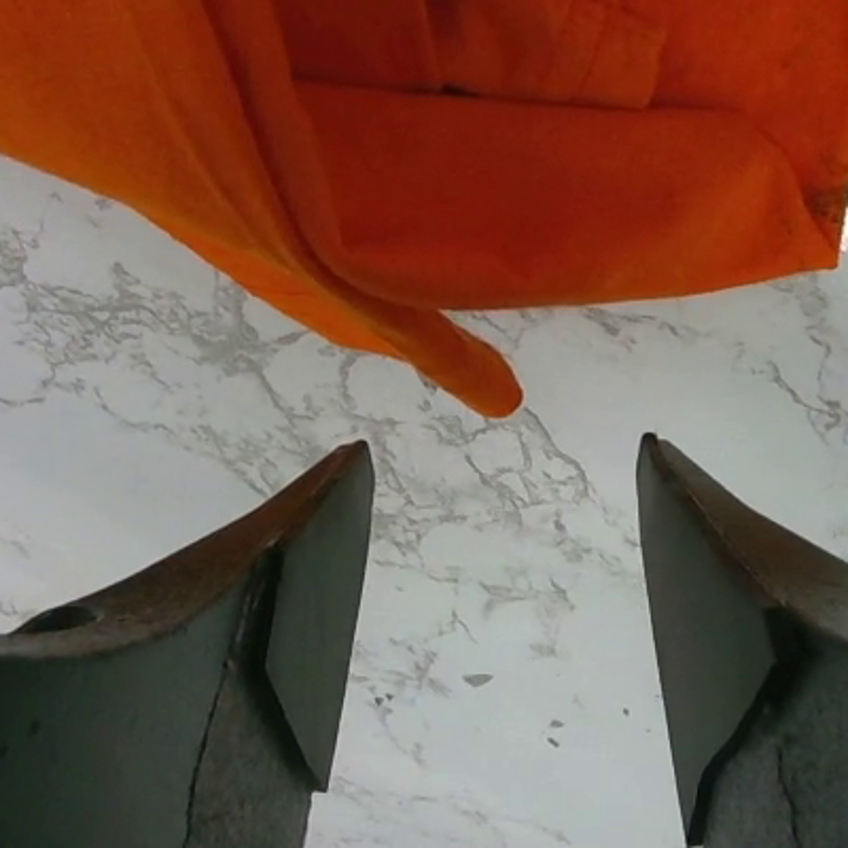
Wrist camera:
Right now, the orange shirt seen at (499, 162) is 52 mm from the gripper tips.
